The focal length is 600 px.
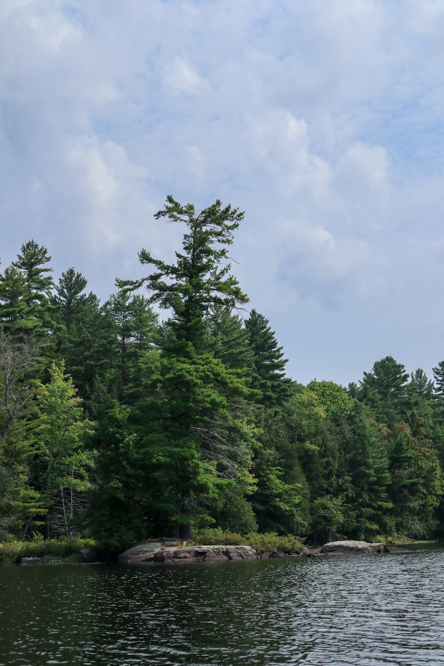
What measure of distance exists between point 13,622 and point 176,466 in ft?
92.4

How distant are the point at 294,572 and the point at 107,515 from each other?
1583 centimetres

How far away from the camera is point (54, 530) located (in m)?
57.3

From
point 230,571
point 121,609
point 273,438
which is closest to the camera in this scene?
point 121,609

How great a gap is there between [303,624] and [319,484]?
174 ft

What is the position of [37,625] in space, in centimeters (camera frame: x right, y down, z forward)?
(-557, 885, 1825)

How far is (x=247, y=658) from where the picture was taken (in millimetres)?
13953

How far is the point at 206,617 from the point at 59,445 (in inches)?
1536

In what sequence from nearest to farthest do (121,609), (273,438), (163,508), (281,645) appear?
1. (281,645)
2. (121,609)
3. (163,508)
4. (273,438)

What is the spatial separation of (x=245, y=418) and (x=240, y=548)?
1027 centimetres

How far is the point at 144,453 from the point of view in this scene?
43688 mm

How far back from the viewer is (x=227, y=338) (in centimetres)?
7669

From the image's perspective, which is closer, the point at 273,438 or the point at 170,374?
the point at 170,374

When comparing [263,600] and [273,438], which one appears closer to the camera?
[263,600]

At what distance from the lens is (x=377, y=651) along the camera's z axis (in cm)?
1429

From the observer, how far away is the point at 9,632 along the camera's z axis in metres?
17.1

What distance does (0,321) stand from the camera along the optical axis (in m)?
63.2

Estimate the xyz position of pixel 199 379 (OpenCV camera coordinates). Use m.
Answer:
(-1.73, 3.54, 45.56)

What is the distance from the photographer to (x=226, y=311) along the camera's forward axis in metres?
63.2

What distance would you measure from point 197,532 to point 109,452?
1059 cm

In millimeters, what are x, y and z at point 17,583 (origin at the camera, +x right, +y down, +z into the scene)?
(-9859, 12086, 29078)

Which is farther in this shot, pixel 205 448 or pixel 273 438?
pixel 273 438

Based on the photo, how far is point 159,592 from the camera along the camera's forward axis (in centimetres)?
2547
